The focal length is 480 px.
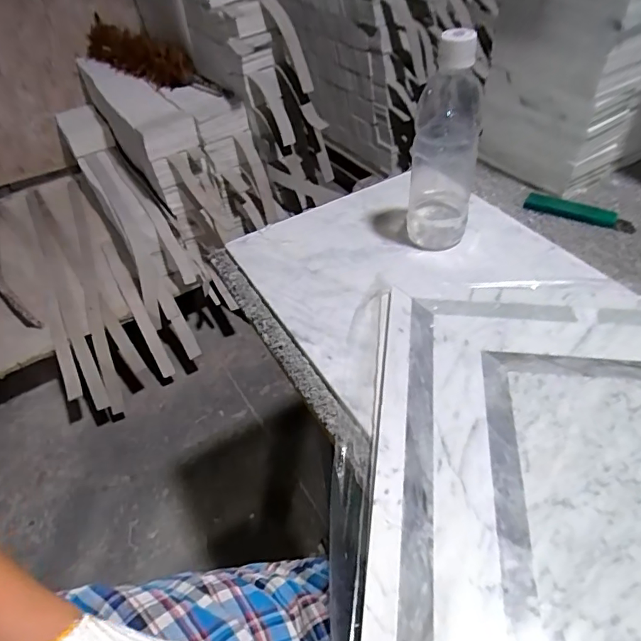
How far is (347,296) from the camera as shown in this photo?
1.610 ft

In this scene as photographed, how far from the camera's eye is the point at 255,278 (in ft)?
1.740

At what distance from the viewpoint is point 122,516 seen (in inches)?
46.38

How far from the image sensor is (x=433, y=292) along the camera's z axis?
0.476m

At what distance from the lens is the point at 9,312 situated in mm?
1469

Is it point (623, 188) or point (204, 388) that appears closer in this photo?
point (623, 188)

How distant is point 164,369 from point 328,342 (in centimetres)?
111.4

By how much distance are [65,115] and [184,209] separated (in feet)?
3.138

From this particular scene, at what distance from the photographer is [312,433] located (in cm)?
126.9

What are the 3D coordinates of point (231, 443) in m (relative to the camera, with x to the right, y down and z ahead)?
(-0.240, 0.332, 1.290)

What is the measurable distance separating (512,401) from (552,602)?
0.142m

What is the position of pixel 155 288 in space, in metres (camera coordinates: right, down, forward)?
(-0.520, -0.102, 1.505)

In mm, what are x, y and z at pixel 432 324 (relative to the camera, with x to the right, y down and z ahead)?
(103, 4, 443)

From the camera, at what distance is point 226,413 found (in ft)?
4.591

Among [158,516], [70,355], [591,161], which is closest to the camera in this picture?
[591,161]

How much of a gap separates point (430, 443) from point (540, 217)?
14.35 inches

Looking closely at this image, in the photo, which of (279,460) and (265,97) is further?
(265,97)

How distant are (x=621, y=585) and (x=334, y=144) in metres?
2.062

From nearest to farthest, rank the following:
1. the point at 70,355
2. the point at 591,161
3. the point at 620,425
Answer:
1. the point at 620,425
2. the point at 591,161
3. the point at 70,355

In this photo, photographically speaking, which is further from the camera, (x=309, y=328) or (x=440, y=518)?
(x=309, y=328)

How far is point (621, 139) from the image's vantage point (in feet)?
2.005

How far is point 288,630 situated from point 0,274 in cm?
165.8

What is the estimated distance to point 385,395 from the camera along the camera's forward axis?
15.56 inches
